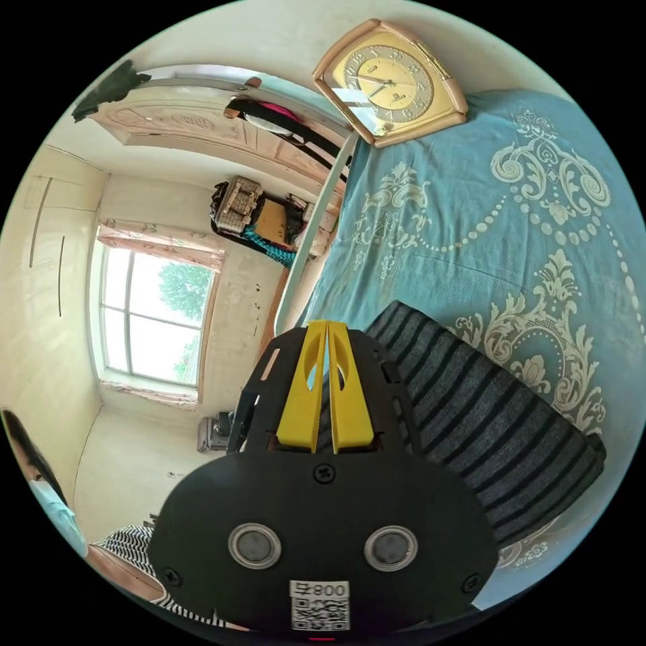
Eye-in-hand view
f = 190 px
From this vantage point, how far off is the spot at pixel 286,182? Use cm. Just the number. 140.5
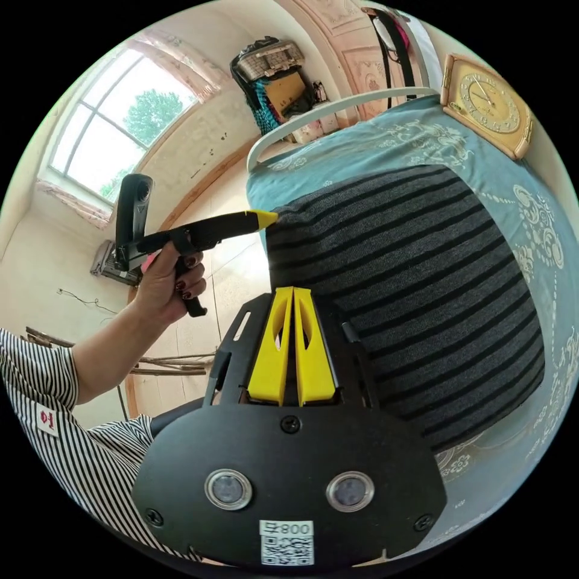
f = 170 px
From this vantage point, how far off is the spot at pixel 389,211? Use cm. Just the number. 19.3
